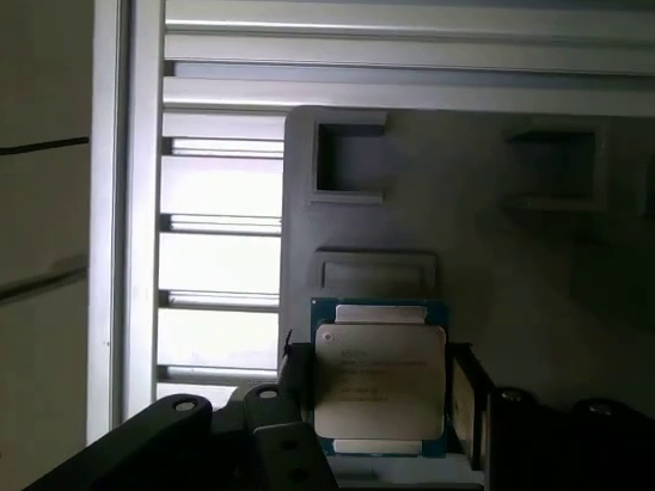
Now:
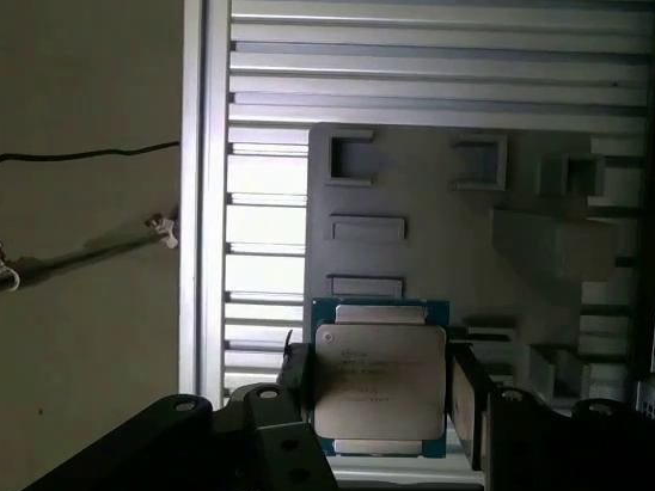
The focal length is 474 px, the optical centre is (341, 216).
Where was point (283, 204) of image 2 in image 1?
[247, 231]
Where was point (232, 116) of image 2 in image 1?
[169, 97]
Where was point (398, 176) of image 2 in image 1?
[424, 188]
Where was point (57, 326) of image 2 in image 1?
[23, 357]
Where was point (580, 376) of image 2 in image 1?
out of view
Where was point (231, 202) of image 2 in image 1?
[167, 228]
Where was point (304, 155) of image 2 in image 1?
[277, 157]
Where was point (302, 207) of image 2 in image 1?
[275, 235]
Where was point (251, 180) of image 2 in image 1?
[198, 196]
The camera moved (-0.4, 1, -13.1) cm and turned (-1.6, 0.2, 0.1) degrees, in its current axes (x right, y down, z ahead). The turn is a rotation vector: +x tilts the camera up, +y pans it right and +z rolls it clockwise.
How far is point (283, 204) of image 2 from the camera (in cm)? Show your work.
Match in image 1: (247, 231)
Lens distortion: small
With the camera's turn undone = (247, 231) rotated by (1.6, -0.2, -0.1) degrees = (245, 218)
Parallax in x = 245 - 283 = -38 px
Pixels from centre = 245 - 341 = -96 px
Depth = (focal length * move right - pixels from centre * move ahead) / parallax = (474 * (-0.4) - (-96) * (-13.1)) / (-38) = (-189.6 - 1257.6) / (-38) = -1447.2 / (-38) = 38.1 cm
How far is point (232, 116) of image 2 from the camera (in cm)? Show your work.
Match in image 1: (169, 97)
Lens distortion: small
With the camera's turn undone = (169, 97) rotated by (1.6, -0.2, -0.1) degrees = (166, 83)
Parallax in x = 166 - 232 = -66 px
Pixels from centre = 166 - 341 = -175 px
Depth = (focal length * move right - pixels from centre * move ahead) / parallax = (474 * (-0.4) - (-175) * (-13.1)) / (-66) = (-189.6 - 2292.5) / (-66) = -2482.1 / (-66) = 37.6 cm
